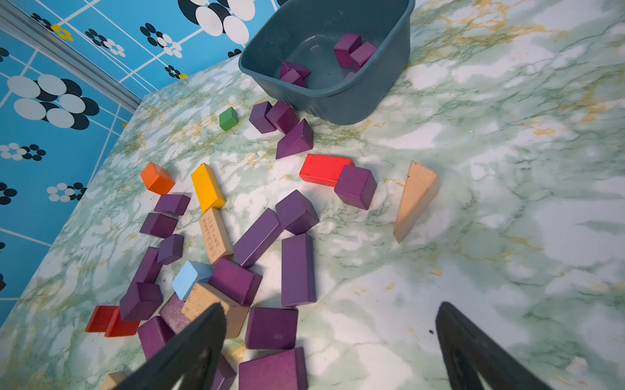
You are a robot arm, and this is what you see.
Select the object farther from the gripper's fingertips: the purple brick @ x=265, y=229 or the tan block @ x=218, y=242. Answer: tan block
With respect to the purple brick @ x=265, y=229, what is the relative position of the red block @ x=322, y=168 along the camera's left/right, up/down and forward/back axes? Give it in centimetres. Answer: 6.3 to the right, 6.4 up and 0.4 forward
